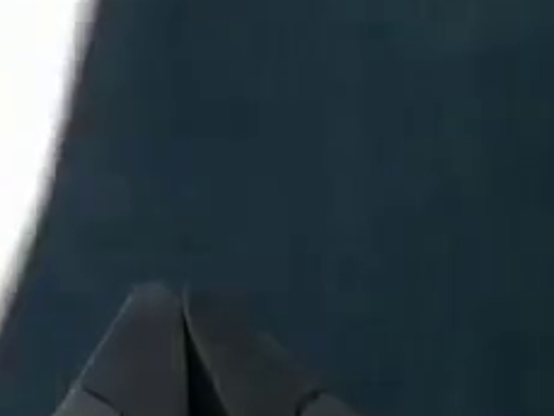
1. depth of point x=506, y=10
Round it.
24 cm
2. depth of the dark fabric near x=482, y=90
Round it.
23 cm
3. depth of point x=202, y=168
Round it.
24 cm
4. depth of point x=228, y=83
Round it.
25 cm
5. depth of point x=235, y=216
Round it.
23 cm
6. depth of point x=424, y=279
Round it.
21 cm
